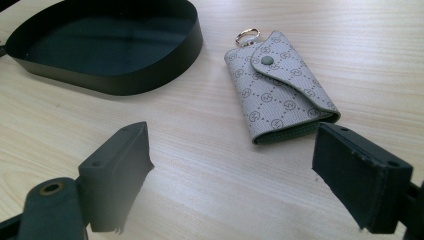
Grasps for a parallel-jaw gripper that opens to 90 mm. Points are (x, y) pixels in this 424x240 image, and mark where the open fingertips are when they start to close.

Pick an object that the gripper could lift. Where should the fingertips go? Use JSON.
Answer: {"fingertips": [[224, 99], [316, 73]]}

